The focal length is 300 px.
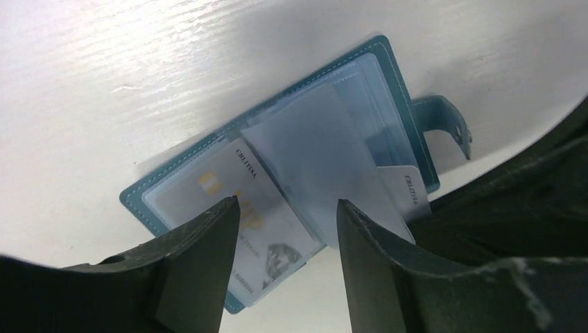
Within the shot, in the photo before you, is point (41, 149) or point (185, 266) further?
point (41, 149)

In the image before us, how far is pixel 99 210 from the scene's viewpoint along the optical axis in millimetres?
170

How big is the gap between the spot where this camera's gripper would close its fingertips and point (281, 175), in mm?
19

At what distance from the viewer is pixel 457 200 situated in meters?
0.137

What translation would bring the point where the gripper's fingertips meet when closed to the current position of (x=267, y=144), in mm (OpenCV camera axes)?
(-11, -29, 5)

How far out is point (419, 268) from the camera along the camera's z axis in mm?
64

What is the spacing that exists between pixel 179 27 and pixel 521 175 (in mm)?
155

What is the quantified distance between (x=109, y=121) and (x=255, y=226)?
9.1cm

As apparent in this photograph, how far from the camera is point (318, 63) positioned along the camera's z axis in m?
0.150

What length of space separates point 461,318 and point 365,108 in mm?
124

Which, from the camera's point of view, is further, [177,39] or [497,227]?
[177,39]

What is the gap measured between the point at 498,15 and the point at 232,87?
139 millimetres

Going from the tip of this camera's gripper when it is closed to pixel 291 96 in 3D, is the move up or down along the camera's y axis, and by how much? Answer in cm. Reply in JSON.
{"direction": "up", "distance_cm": 5.4}

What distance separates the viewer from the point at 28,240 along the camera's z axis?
0.566 ft

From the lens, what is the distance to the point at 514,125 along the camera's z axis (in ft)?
0.589

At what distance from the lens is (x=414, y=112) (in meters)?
0.165

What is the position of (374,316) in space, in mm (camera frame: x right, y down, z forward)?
(20, 37, 76)

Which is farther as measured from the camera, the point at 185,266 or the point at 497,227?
the point at 497,227

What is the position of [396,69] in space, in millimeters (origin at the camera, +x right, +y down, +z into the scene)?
(51, -52, 155)

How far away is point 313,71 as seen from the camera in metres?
0.152

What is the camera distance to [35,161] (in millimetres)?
154

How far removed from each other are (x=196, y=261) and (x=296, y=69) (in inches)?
4.05

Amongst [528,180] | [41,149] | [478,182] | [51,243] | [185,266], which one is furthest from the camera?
[51,243]

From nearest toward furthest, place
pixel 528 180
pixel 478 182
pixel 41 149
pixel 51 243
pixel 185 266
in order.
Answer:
pixel 185 266 → pixel 528 180 → pixel 478 182 → pixel 41 149 → pixel 51 243

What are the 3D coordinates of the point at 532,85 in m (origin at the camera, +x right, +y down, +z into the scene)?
(0.134, -0.048, 0.170)

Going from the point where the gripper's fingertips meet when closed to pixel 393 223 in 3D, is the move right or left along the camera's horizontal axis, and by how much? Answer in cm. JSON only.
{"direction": "right", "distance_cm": 5.6}

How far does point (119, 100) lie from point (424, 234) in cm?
16.2
